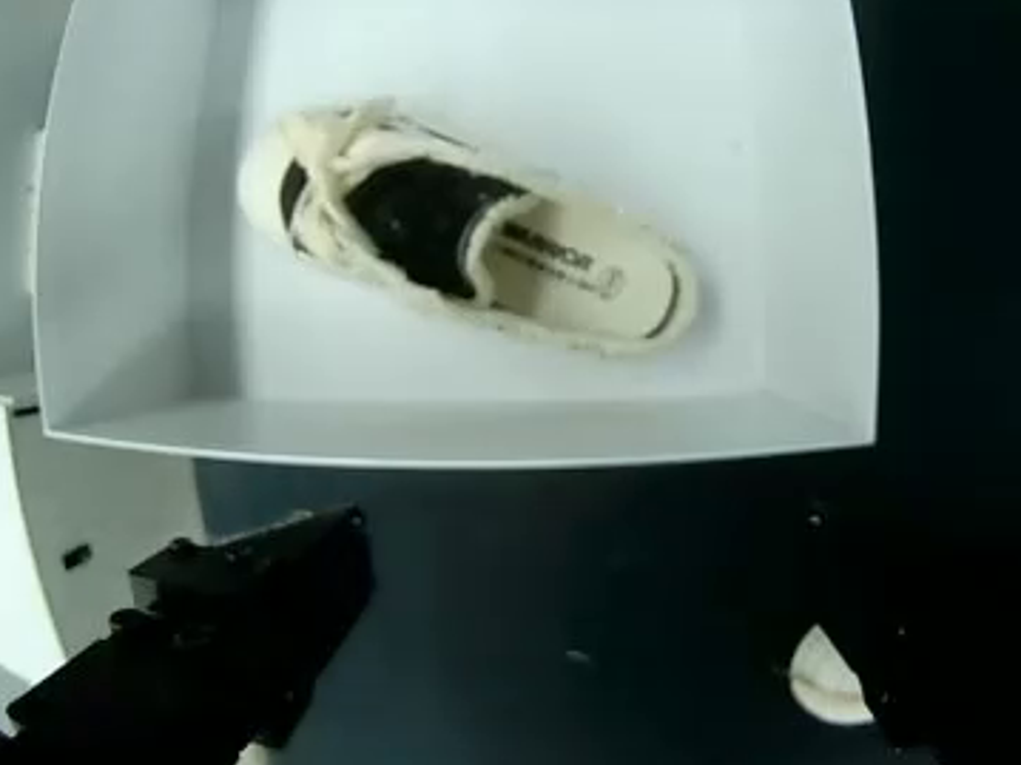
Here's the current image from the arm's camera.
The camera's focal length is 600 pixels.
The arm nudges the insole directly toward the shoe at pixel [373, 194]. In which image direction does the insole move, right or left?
left
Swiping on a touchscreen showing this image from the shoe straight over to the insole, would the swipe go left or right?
right
